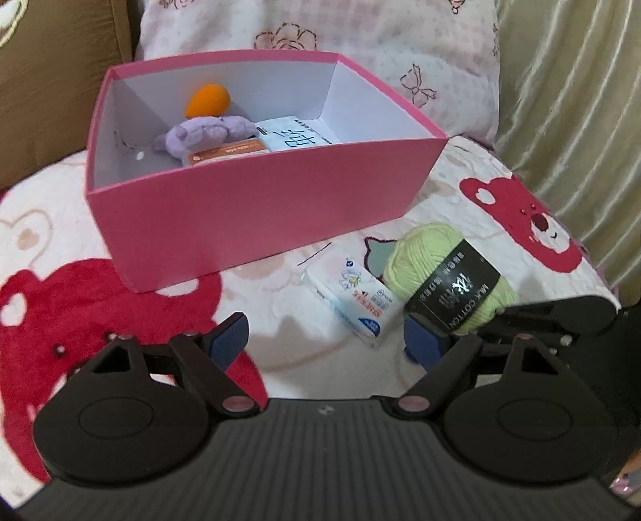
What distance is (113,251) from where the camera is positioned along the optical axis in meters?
0.151

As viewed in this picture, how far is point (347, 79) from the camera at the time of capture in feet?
1.095

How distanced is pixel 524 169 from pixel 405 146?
0.754 m

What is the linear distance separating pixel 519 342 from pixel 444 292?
11.6 centimetres

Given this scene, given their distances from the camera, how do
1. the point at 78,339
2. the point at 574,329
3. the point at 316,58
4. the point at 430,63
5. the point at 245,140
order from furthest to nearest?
1. the point at 430,63
2. the point at 316,58
3. the point at 245,140
4. the point at 78,339
5. the point at 574,329

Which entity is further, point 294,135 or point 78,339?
point 294,135

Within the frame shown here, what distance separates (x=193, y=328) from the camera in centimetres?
19.5

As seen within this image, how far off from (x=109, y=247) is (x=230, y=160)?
0.092 metres

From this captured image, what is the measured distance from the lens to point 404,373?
0.206 metres

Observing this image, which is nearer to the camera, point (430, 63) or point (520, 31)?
point (430, 63)

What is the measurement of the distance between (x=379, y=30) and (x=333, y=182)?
1.030 ft

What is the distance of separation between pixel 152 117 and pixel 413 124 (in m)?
0.285

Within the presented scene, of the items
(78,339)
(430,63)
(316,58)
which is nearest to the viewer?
(78,339)

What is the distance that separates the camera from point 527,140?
2.254ft

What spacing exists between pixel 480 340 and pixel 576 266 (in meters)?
0.420

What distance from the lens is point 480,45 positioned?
395 millimetres

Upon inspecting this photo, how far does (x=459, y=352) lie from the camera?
0.084m

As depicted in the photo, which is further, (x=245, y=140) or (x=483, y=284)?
(x=245, y=140)

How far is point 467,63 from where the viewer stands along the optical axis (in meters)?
0.410

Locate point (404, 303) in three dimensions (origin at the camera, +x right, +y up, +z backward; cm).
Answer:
(6.4, -4.4, -22.7)

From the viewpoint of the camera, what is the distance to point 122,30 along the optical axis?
223 millimetres

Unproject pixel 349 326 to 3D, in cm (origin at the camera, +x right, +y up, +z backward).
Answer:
(2.0, -6.1, -22.6)

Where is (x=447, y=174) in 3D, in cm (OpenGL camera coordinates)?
(18.1, 10.6, -40.1)
